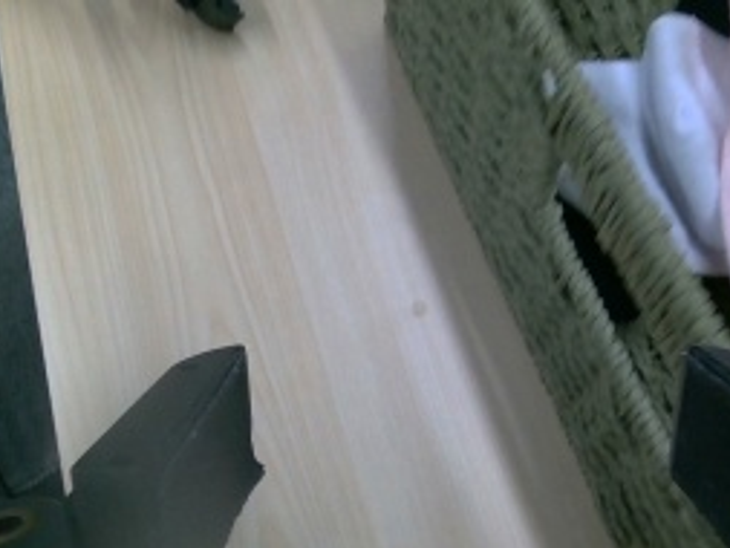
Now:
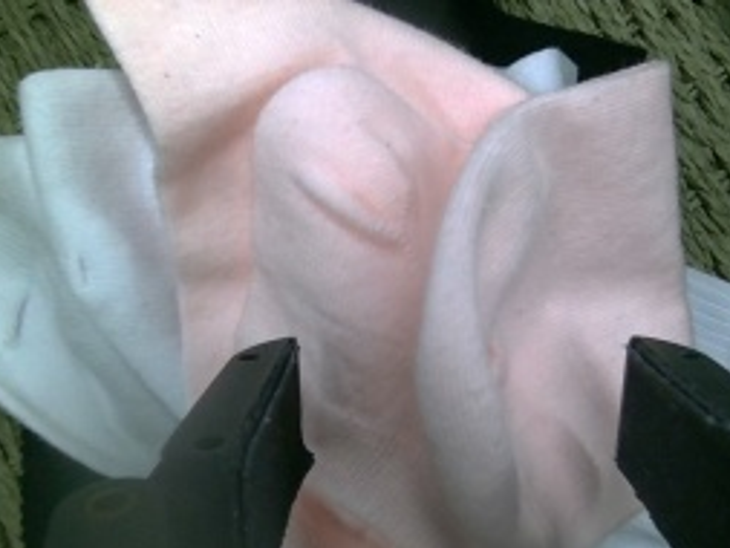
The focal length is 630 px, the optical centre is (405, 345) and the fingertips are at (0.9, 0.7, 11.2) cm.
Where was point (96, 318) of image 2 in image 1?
[679, 145]
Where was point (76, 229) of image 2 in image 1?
[682, 93]
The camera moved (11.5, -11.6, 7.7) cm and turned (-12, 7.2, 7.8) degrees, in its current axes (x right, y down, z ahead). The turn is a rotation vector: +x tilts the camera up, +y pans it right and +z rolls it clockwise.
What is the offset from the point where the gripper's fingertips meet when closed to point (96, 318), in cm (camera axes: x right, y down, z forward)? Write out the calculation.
Match in image 1: (679, 145)
Lens distortion: small
Corrected for the turn = (679, 145) rotated by (12, -7.2, -7.8) degrees = (571, -33)
Shift in x = 571 − 96 = 475 px
Pixels from centre = 571 − 405 = 166 px
Depth = (focal length × move right − pixels from centre × move ahead) ÷ shift = (630 × 11.5 − 166 × 7.7) ÷ 475 = (7245 − 1278.2) ÷ 475 = 5966.8 ÷ 475 = 12.6 cm
Right of the camera = (x − centre x) × depth ÷ focal length = (96 − 405) × 12.6 ÷ 630 = -6.2 cm
Down from the camera = (y − centre y) × depth ÷ focal length = (318 − 345) × 12.6 ÷ 630 = -0.5 cm
From the fingertips = (right, down, depth) − fingertips = (-6.2, -0.5, 12.6) − (0.9, 0.7, 11.2) = (-7.1, -1.2, 1.4) cm
Would the fingertips close on that exact spot? no
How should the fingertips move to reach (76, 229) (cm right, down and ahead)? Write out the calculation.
Match in image 1: (682, 93)
Lens distortion: small
Corrected for the turn = (682, 93) rotated by (12, -7.2, -7.8) degrees = (571, -95)
Shift in x = 571 − 76 = 495 px
Pixels from centre = 571 − 405 = 166 px
Depth = (focal length × move right − pixels from centre × move ahead) ÷ shift = (630 × 11.5 − 166 × 7.7) ÷ 495 = (7245 − 1278.2) ÷ 495 = 5966.8 ÷ 495 = 12.1 cm
Right of the camera = (x − centre x) × depth ÷ focal length = (76 − 405) × 12.1 ÷ 630 = -6.3 cm
Down from the camera = (y − centre y) × depth ÷ focal length = (229 − 345) × 12.1 ÷ 630 = -2.2 cm
From the fingertips = (right, down, depth) − fingertips = (-6.3, -2.2, 12.1) − (0.9, 0.7, 11.2) = (-7.2, -2.9, 0.9) cm
Would the fingertips close on that exact spot? no
